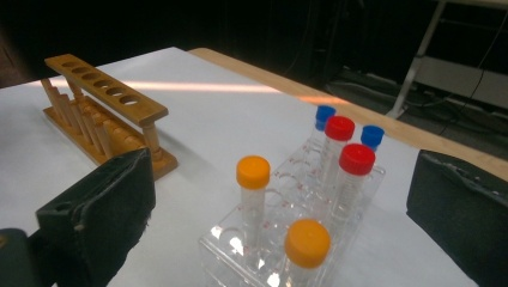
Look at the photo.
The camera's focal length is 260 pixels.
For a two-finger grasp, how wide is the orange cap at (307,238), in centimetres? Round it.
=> roughly 2cm
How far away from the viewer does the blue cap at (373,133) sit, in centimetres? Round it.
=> I'd estimate 20cm.
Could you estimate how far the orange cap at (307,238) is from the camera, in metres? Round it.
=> Depth: 0.12m.
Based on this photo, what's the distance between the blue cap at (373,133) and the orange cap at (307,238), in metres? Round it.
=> Looks like 0.12m.
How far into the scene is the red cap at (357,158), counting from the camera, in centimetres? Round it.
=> About 16cm.
